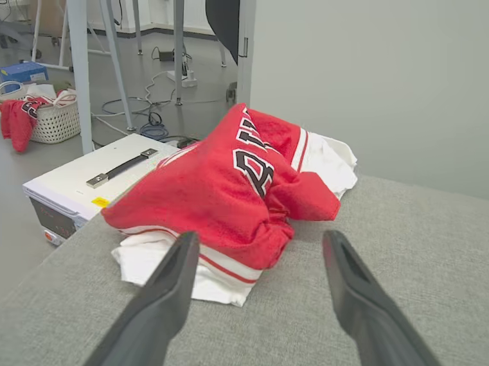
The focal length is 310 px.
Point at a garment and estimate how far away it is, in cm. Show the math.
Location: (18, 110)
Edges: (0, 110), (34, 126)
Span in the image = sqrt((34 - 0)^2 + (126 - 110)^2) = 38 px
Actual span: about 13.5 cm
Distance = focal length * actual span / span in the image = 310 * 13.5 / 38 = 110.1 cm
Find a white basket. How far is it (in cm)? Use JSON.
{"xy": [58, 124], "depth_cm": 112.2}
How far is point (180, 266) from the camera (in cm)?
8.7
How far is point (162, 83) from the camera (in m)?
1.797
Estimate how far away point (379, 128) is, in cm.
58.0
